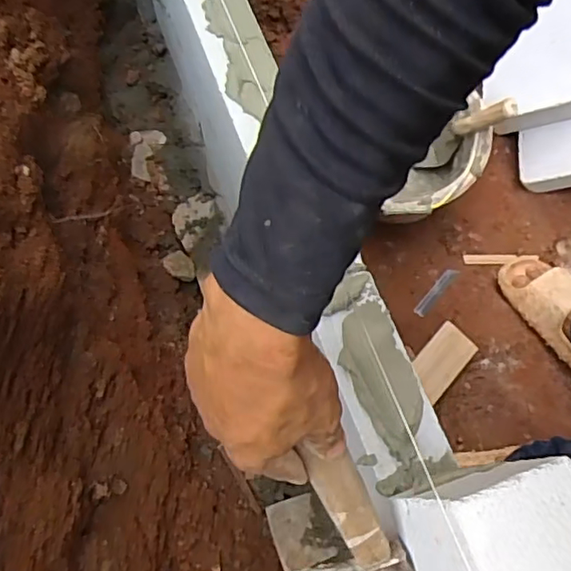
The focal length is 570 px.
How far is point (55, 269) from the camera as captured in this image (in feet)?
1.805

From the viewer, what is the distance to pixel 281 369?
0.888 ft

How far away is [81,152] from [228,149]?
0.774 feet

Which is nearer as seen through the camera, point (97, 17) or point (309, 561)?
point (309, 561)

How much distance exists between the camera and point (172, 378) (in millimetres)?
841

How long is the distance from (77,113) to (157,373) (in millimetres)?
401

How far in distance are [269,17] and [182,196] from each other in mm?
444

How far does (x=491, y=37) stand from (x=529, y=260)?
0.997 m

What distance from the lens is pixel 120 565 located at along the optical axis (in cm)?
61.4

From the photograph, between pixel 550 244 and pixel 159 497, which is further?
pixel 550 244

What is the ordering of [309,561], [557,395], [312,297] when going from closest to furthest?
[312,297] < [309,561] < [557,395]

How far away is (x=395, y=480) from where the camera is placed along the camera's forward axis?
49.9cm

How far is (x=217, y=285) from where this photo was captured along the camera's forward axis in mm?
271

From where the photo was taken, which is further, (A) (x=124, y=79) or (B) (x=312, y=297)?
(A) (x=124, y=79)

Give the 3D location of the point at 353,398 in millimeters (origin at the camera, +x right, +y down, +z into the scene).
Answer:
(64, 106, 531)

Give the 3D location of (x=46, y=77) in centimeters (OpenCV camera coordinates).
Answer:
(-29.8, -25.9, 70.5)

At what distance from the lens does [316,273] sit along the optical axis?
253 millimetres

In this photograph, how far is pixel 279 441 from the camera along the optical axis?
1.000 feet

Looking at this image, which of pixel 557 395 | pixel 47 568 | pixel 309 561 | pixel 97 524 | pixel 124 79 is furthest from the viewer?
pixel 124 79

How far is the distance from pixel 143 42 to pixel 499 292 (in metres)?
0.892

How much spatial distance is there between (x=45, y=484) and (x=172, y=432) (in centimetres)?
28.1

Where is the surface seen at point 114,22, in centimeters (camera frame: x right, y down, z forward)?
(-35.1, -54.0, 116.4)

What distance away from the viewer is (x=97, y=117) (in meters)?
0.889
